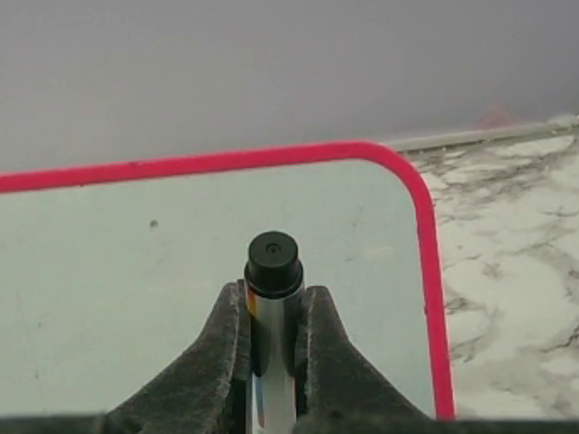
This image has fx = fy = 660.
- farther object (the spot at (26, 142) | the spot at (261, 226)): The spot at (26, 142).
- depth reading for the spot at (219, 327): 11.9 cm.
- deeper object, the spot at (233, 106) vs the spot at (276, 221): The spot at (233, 106).
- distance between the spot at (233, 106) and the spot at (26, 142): 19.6 cm.
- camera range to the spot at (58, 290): 20.7 cm.
